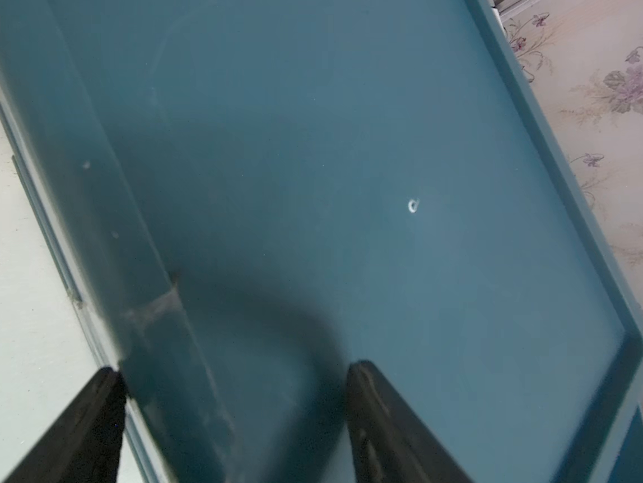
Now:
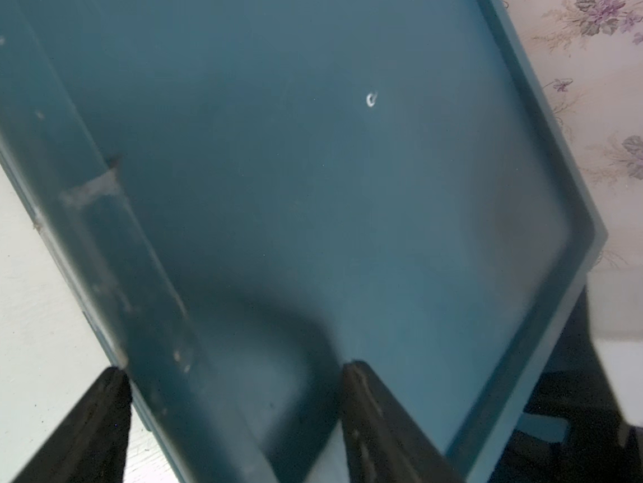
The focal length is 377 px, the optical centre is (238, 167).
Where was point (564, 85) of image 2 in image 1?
[595, 160]
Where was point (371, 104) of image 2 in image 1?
[413, 210]
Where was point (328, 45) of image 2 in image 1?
[368, 152]
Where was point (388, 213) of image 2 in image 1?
[426, 324]
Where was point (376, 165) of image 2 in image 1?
[414, 274]
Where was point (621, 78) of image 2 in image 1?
out of view
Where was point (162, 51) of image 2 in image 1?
[216, 165]
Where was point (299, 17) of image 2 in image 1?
[341, 126]
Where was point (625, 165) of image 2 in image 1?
out of view
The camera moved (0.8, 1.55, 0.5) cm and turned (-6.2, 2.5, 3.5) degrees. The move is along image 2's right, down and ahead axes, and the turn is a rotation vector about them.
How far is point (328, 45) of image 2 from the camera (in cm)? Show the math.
In image 1: (368, 152)
Lens distortion: small, but non-square pixels can throw off triangulation
Estimated depth ≈ 11.7 cm
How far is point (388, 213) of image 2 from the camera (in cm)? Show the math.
In image 1: (426, 324)
Lens distortion: small, but non-square pixels can throw off triangulation
Estimated depth ≈ 11.7 cm
